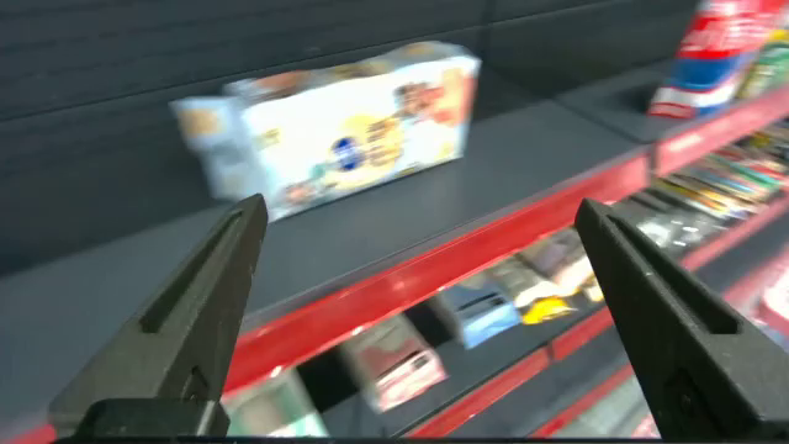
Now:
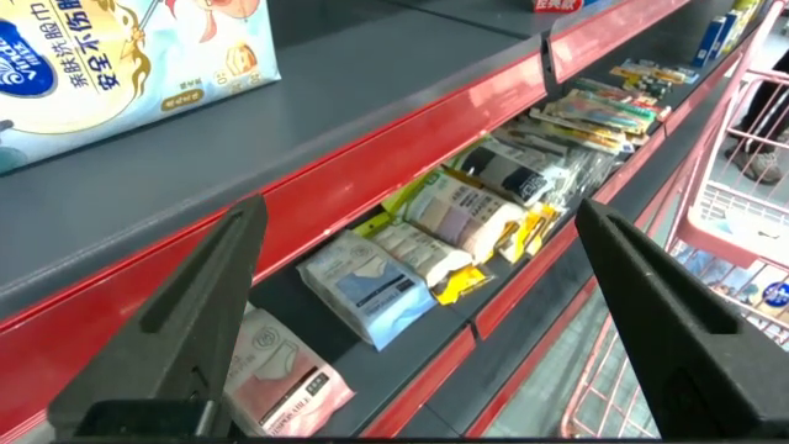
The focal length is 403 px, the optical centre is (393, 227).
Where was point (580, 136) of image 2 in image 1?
[686, 194]
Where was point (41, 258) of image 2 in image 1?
[356, 261]
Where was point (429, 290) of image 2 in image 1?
[516, 309]
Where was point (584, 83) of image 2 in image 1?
hidden
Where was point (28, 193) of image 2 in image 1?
[335, 220]
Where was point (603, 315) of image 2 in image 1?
hidden
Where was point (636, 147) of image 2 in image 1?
[746, 213]
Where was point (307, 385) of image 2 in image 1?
[411, 362]
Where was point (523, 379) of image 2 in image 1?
[584, 407]
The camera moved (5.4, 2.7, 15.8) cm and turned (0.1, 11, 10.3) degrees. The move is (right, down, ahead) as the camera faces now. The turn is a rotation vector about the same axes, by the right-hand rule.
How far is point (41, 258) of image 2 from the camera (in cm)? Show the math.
In image 1: (356, 261)
Lens distortion: small
With the camera's turn undone = (356, 261) rotated by (-0.1, -11, -10.3) degrees = (283, 276)
Disparity in x = 283 - 41 = 242 px
Pixels from centre = 283 - 393 = -110 px
Depth = (focal length * move right - pixels from centre * move ahead) / disparity = (403 * 5.4 - (-110) * 15.8) / 242 = (2176.2 - (-1738)) / 242 = 3914.2 / 242 = 16.2 cm
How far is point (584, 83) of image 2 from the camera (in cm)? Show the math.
In image 1: hidden, so can't triangulate
Depth ≈ 118.5 cm
